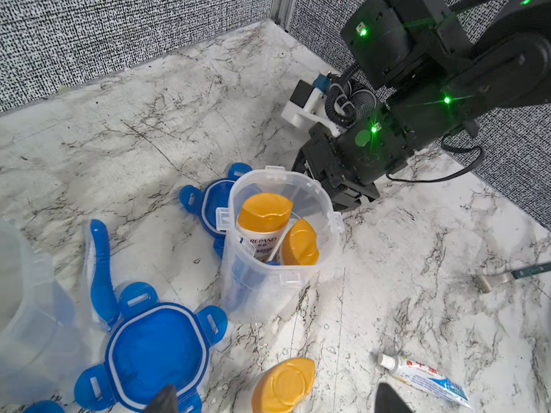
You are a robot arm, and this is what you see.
How big is the gap between the gripper tips and the standing orange-capped bottle? A rough figure will do. Tell me briefly.
The separation between the fingertips and the standing orange-capped bottle measures 78 mm.
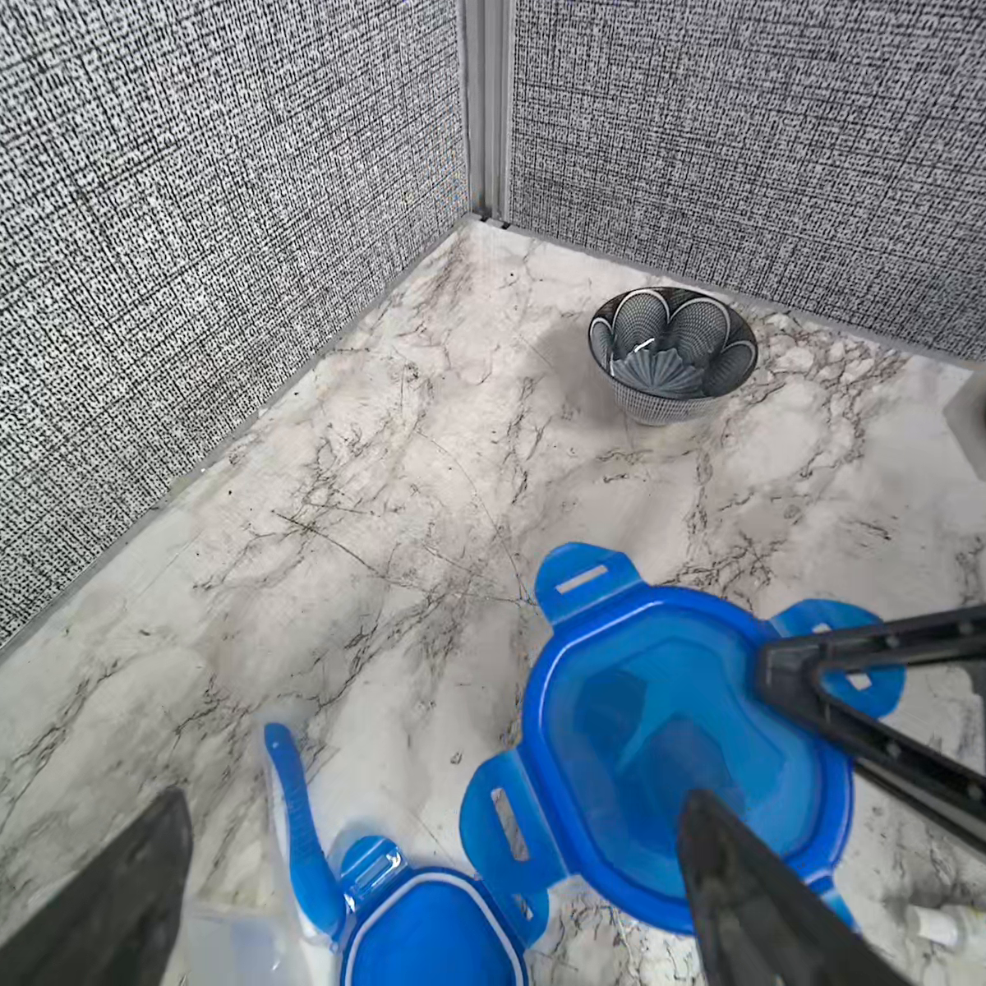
How big is the gap between the gripper tips and the blue clip lid @ (683,752)? A rough figure will do. Tell me briefly.
The separation between the fingertips and the blue clip lid @ (683,752) measures 93 mm.
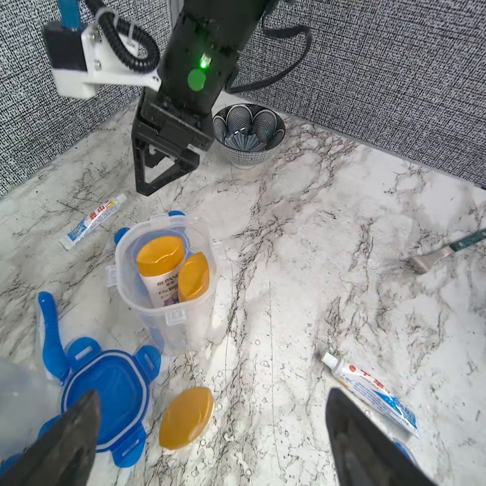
How big is the gap between the gripper tips and the open jar @ (166,273)? A rough figure will do. Tell me briefly.
The separation between the fingertips and the open jar @ (166,273) measures 141 mm.
